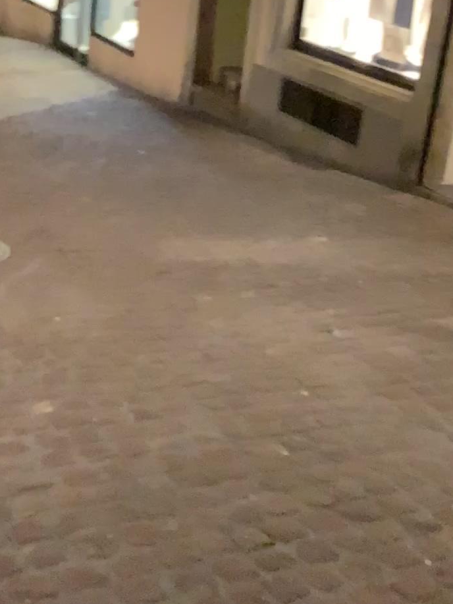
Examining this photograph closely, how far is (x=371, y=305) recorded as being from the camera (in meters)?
4.18

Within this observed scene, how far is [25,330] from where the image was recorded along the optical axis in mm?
3502

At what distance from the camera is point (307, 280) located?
14.5 ft

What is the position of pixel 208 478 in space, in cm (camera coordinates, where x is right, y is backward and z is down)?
(-5, -266, 45)

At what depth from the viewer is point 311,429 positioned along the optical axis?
3.02 meters

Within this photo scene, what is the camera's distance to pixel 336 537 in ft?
8.07

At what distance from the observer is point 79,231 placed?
4736 mm

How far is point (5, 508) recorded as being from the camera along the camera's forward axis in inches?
94.7

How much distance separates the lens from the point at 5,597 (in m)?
2.09

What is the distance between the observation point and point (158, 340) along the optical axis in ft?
11.7
